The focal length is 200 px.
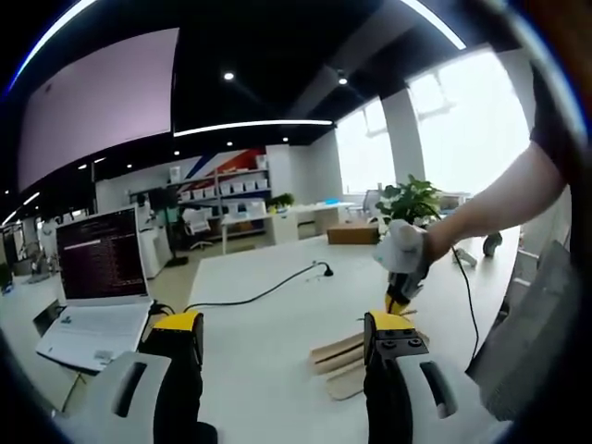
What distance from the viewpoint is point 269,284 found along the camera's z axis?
2.367 ft

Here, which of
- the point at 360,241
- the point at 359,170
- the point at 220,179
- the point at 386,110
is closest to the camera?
the point at 360,241

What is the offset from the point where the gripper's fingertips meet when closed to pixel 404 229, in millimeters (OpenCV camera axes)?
(153, -45, 103)

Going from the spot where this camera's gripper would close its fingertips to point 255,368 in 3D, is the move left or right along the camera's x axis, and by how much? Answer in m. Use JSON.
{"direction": "left", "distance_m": 0.069}

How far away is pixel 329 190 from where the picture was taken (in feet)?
17.059

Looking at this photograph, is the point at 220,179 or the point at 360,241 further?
the point at 220,179

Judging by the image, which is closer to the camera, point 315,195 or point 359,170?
point 359,170

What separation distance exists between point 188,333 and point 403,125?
3.428 metres

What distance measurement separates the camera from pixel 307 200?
19.483 ft

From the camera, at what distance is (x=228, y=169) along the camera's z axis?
18.033 feet

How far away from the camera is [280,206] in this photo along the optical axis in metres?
3.625

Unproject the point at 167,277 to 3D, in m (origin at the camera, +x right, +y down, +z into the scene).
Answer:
(-2.155, 0.922, 2.868)

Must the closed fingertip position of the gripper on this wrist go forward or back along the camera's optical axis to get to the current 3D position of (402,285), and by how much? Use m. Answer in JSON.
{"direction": "forward", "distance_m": 0.176}

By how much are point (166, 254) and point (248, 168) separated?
11.139 ft

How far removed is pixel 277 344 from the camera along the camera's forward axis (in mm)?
394

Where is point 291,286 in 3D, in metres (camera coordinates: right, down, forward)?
(0.005, 0.220, 0.688)

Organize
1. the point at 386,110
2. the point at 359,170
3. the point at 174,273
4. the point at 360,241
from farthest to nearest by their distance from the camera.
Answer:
the point at 359,170 → the point at 174,273 → the point at 386,110 → the point at 360,241

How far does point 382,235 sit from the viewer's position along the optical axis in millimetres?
1002

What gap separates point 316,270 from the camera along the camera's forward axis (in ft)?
2.624

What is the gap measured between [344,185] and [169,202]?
13.165ft

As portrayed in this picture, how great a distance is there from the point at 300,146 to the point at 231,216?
3.465 meters

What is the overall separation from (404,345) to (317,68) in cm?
327.8

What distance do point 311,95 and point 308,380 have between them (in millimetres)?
4017

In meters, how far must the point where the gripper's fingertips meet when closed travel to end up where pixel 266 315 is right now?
0.450

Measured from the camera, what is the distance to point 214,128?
3.699 metres

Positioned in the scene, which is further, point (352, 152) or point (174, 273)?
point (352, 152)

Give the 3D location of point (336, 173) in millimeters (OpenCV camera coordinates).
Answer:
(1168, -1332, 4802)
